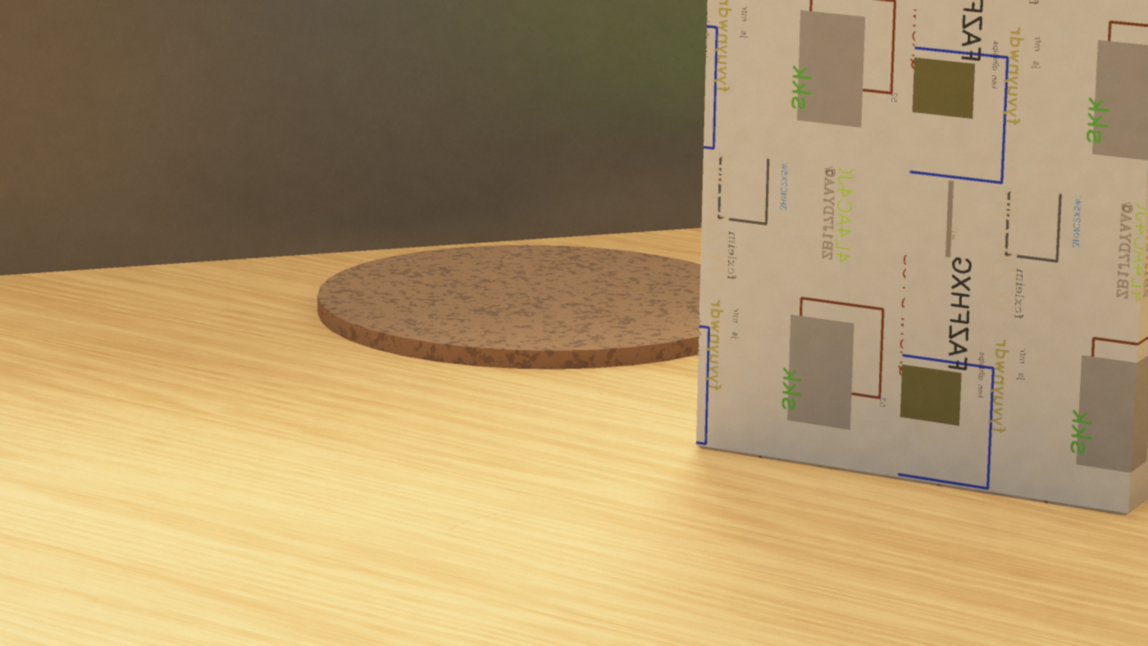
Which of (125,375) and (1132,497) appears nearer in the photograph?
(1132,497)

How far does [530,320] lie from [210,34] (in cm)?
11.1

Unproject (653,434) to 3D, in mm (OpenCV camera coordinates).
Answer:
(16, 22, 738)

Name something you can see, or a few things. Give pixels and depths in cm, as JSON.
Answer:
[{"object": "coaster", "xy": [520, 307], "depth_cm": 81.9}]

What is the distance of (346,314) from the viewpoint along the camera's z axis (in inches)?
31.89

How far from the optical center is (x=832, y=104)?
70.0 cm

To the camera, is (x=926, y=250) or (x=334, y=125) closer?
(x=926, y=250)

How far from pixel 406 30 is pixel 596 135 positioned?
0.180 ft

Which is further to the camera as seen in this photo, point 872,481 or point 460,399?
point 460,399

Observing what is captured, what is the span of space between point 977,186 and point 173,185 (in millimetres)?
241

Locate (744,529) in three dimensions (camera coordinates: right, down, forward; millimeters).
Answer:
(31, 37, 679)

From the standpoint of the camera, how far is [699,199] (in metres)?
0.91

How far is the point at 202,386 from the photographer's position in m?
0.77

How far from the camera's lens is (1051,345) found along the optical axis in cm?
69.0

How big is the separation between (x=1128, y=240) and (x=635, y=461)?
4.15 inches

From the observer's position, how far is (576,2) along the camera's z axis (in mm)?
890

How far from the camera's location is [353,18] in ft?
2.86

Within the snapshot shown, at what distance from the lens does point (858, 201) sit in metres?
0.70
